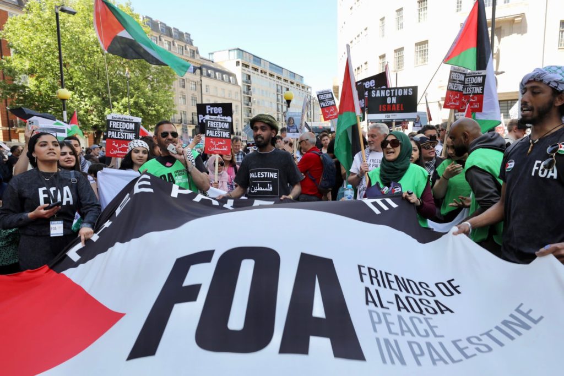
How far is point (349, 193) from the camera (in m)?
5.109
